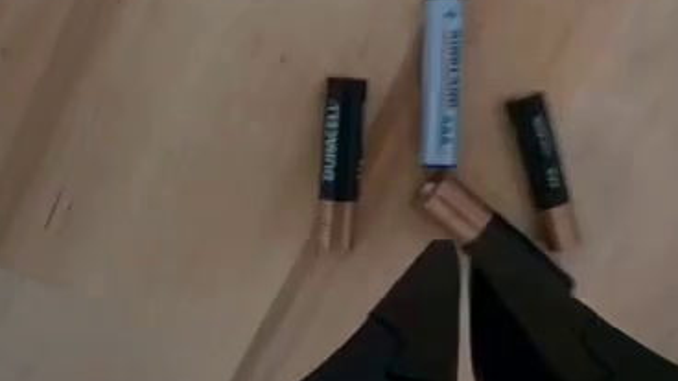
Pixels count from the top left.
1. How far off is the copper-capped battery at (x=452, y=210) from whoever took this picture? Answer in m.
It's about 0.148 m away.
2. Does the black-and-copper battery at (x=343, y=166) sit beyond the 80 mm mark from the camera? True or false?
True.
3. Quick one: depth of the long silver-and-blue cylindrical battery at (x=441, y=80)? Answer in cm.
Looks like 14.3 cm.
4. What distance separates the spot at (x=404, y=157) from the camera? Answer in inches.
I'd estimate 6.1 in.
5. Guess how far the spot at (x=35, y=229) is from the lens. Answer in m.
0.151 m or so.
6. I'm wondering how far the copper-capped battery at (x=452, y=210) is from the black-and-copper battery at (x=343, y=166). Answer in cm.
Around 2.9 cm, point to point.
